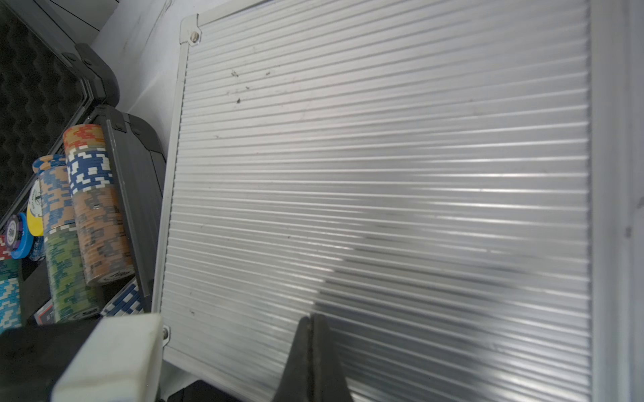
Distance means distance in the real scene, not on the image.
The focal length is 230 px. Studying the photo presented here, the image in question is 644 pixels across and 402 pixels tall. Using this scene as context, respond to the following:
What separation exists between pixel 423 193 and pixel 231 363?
12.0 centimetres

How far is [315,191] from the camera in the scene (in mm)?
104

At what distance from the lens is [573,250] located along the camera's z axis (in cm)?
7.1

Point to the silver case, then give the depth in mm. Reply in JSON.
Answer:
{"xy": [383, 156], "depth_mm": 94}

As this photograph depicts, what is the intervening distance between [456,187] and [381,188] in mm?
27

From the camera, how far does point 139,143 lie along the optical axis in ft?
0.74

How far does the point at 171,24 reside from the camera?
0.880 ft

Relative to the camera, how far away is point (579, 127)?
7.2 centimetres

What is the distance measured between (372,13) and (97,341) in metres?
0.16

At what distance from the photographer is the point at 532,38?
78mm

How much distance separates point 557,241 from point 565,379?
4.0 cm

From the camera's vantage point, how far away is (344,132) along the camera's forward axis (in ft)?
0.33

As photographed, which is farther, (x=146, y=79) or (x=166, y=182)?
(x=146, y=79)

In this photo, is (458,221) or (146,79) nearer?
(458,221)

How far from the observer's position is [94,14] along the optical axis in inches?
12.90

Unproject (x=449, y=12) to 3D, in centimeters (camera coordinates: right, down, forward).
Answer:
(5.3, -6.8, 8.8)

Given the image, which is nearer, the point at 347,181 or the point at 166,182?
the point at 347,181

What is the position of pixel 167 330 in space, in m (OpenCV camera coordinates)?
(-0.088, 0.072, 0.134)
